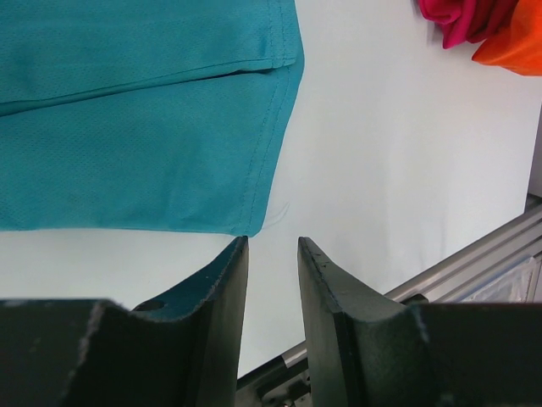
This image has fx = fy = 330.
Q: If the photo were rotated 180 degrees, which side would the magenta cloth at column 463, row 20 end up on, left or right?
A: Left
Q: From the camera's own point of view, is the teal cloth at column 146, row 109 toward its right or left?
A: Left
Q: If the camera swivels sideways, in which direction, left or right, does the magenta cloth at column 463, row 20 get centred before it is lost?
A: Right
